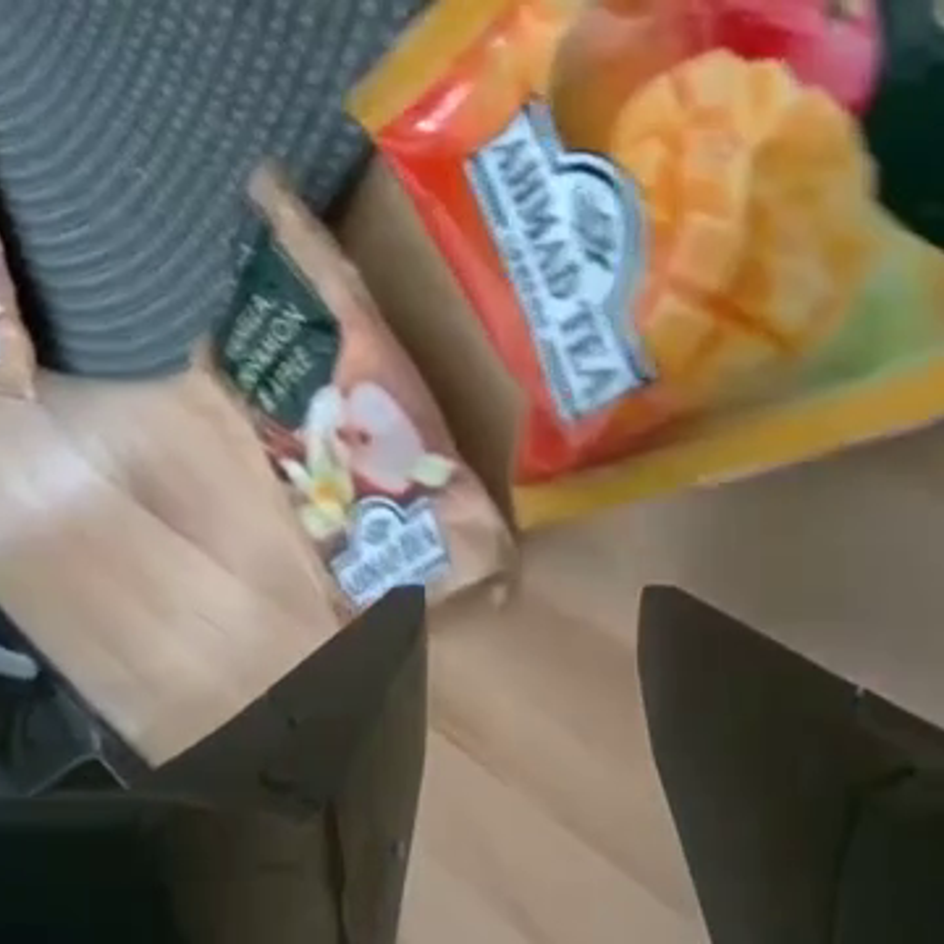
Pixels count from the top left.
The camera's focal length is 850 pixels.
**Question:** What move in the plane perpendicular to the gripper's axis makes the tool tip face the orange sachet seen at (x=730, y=213) head-on? Give it in mm.
**Answer:** Right 14mm, up 51mm

**Question:** For this image, determine the depth of the orange sachet seen at (x=730, y=213). Give it in mm.
**Answer:** About 77mm

